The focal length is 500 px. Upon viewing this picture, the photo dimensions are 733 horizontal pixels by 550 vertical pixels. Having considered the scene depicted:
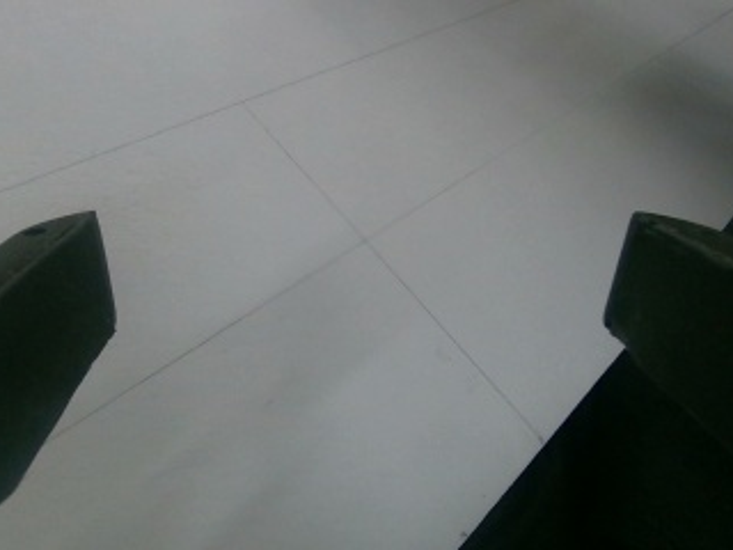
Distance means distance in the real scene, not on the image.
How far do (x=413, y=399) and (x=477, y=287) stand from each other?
64mm

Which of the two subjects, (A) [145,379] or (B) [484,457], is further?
(B) [484,457]

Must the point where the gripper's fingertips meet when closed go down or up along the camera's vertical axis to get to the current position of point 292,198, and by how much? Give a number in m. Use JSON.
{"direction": "up", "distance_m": 0.029}

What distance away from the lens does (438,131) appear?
0.883ft

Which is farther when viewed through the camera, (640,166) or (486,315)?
(640,166)

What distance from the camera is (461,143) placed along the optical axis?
27.0cm

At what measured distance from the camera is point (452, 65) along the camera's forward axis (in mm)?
303

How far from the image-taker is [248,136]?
8.96 inches

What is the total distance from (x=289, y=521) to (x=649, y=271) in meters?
0.13

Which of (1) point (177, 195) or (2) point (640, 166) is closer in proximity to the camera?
(1) point (177, 195)

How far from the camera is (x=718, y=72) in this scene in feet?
1.31

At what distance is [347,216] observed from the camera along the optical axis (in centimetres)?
22.2

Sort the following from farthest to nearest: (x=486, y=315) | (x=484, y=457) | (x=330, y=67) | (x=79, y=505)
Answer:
(x=330, y=67) → (x=486, y=315) → (x=484, y=457) → (x=79, y=505)

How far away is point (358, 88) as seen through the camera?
0.27 metres

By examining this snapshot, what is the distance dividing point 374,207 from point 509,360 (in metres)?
0.09

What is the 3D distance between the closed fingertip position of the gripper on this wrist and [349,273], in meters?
0.10

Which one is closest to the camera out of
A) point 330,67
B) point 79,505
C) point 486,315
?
point 79,505

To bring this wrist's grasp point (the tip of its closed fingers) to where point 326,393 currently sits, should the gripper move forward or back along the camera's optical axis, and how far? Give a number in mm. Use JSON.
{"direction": "forward", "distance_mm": 72}

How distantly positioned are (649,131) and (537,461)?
242mm

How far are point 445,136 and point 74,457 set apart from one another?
22.2 centimetres

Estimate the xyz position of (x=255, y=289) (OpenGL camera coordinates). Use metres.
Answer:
(-0.043, -0.006, -0.191)

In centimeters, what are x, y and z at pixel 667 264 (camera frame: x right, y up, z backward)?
(4.4, 0.2, -7.5)

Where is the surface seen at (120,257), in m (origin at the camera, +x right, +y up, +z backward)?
(-0.092, 0.006, -0.180)

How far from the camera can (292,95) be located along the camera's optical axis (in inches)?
9.82

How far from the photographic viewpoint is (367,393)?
18.5 cm

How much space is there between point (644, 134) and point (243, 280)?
0.28 metres

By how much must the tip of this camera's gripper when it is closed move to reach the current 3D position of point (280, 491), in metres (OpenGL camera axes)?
(-0.024, -0.075, -0.051)
